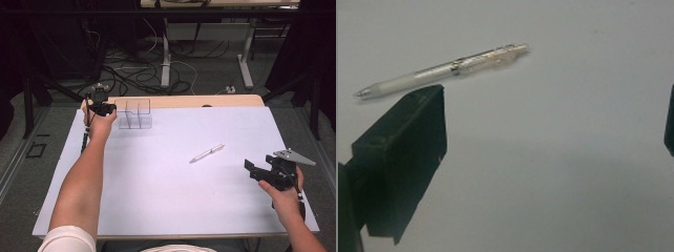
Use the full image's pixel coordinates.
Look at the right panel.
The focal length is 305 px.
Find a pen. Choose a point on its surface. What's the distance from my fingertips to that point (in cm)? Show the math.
Where the fingertips would meet: pixel (551, 101), depth ~ 11.2 cm
Pen: pixel (442, 69), depth ~ 25.0 cm
Forward = object depth - fingertip depth = 25.0 - 11.2 = 13.8 cm
Right of the fingertips ~ -7.9 cm
Down from the fingertips ~ -1.8 cm
Total distance = sqrt(forward**2 + right**2 + down**2) = sqrt(13.8**2 + (-7.9)**2 + (-1.8)**2) = 16.0 cm
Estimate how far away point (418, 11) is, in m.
0.334
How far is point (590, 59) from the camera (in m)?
0.245
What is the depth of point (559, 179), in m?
0.183
